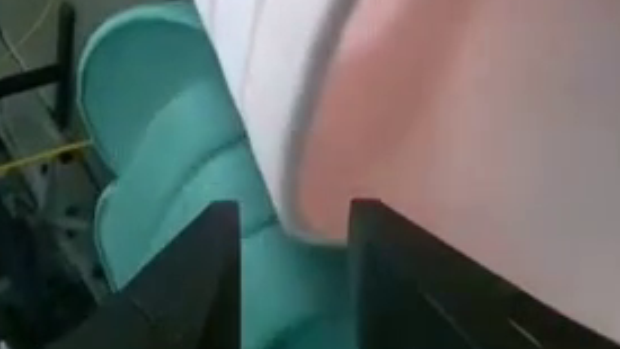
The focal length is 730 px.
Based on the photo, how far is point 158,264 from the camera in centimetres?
8.2

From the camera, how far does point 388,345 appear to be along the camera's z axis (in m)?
0.09

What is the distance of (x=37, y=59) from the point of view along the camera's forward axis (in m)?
3.62

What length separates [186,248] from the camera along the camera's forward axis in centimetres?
8.7

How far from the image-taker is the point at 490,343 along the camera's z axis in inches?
2.72

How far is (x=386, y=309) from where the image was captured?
91 mm

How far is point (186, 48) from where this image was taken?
8.93 inches

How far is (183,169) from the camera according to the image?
210mm
